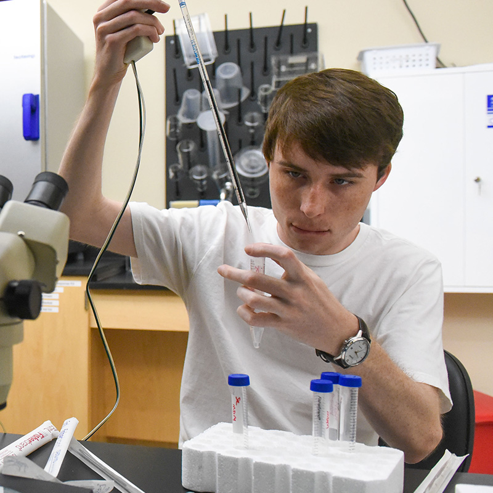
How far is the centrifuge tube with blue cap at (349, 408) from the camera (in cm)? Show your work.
Edge pixels: (350, 375), (350, 450)
True size: about 10.1 cm
Size in the image = 450 - 375 = 75 px
Focal length: about 510 px
Depth = focal length * true size / size in the image = 510 * 10.1 / 75 = 68.7 cm
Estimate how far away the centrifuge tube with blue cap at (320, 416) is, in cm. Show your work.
Edge pixels: (320, 378), (320, 454)
True size: about 9.9 cm
Size in the image = 454 - 378 = 76 px
Depth = focal length * true size / size in the image = 510 * 9.9 / 76 = 66.4 cm
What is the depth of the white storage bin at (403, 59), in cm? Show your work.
Edge pixels: (357, 60), (438, 51)
True size: about 36.1 cm
Size in the image = sqrt((438 - 357)^2 + (60 - 51)^2) = 81 px
Depth = focal length * true size / size in the image = 510 * 36.1 / 81 = 227.3 cm
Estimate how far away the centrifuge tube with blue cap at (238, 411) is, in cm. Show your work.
Edge pixels: (239, 373), (239, 448)
True size: about 10.0 cm
Size in the image = 448 - 373 = 75 px
Depth = focal length * true size / size in the image = 510 * 10.0 / 75 = 68.0 cm
